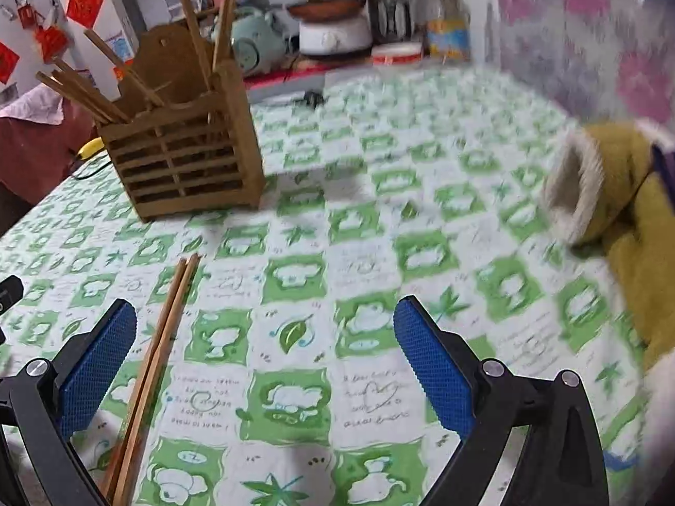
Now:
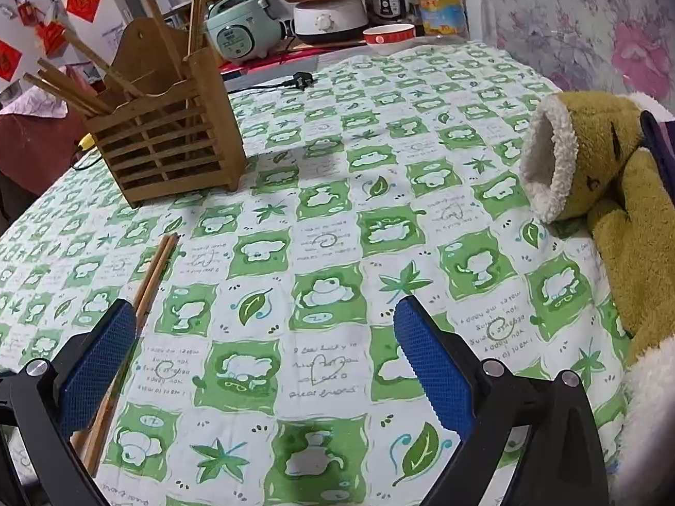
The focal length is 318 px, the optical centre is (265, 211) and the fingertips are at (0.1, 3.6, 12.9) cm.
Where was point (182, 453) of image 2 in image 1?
[232, 490]
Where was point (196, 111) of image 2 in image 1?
[220, 125]
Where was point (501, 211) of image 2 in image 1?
[526, 236]
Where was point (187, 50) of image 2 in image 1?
[213, 61]
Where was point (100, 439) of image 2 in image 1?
[131, 476]
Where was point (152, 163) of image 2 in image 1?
[170, 177]
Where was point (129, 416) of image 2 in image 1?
[163, 452]
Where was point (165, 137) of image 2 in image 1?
[185, 151]
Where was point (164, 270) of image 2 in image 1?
[187, 293]
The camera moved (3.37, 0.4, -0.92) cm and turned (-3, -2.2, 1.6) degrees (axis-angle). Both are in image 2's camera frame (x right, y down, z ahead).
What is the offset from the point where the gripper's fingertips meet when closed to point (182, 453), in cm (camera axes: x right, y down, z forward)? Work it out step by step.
Same point in image 1: (232, 490)
Lens distortion: too large to triangulate
Depth by eye: about 12.1 cm
Right of the camera: about -4.2 cm
Down from the camera: about 12.2 cm
Offset = (right, down, depth) - fingertips = (-4.2, 12.2, 12.1) - (0.1, 3.6, 12.9) = (-4.3, 8.6, -0.8) cm
Would closing now pinch that exact spot? no
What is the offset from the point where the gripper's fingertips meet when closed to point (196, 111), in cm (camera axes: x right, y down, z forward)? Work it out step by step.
Same point in image 1: (220, 125)
Lens distortion: too large to triangulate
Depth by eye: about 27.2 cm
Right of the camera: about -6.3 cm
Down from the camera: about -9.0 cm
Offset = (right, down, depth) - fingertips = (-6.3, -9.0, 27.2) - (0.1, 3.6, 12.9) = (-6.4, -12.6, 14.3) cm
Would closing now pinch that exact spot? no
